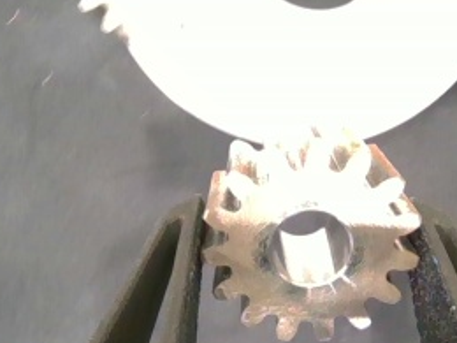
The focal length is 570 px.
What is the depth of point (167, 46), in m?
0.19
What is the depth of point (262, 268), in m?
0.11
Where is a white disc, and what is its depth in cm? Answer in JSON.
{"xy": [276, 67], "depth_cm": 19.8}
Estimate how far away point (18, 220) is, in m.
0.21
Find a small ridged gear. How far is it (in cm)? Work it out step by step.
Position in the image: (327, 175)
Edges: (210, 236), (401, 236)
Apparent span = 401 - 210 = 191 px
Real span ≈ 3.6 cm
Distance = focal length * real span / apparent span = 570 * 3.6 / 191 = 10.7 cm
